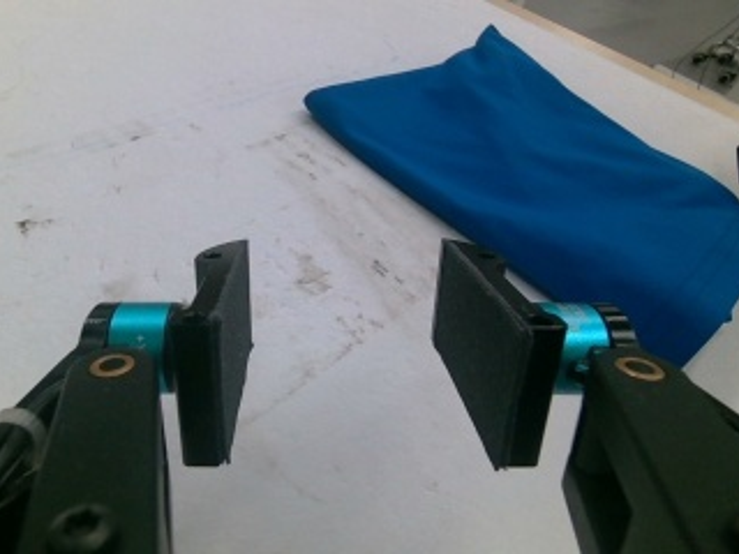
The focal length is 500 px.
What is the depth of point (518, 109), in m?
0.320
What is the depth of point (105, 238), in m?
0.203
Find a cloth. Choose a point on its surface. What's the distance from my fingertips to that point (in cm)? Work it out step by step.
Where the fingertips would meet: at (345, 285), depth ~ 11.2 cm
Cloth: at (550, 185), depth ~ 27.9 cm
Ahead = object depth - fingertip depth = 27.9 - 11.2 = 16.7 cm
Right of the fingertips ~ 13.0 cm
Down from the fingertips ~ -5.3 cm
Total distance = sqrt(ahead**2 + right**2 + down**2) = sqrt(16.7**2 + 13.0**2 + (-5.3)**2) = 21.8 cm
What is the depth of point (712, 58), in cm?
236.8
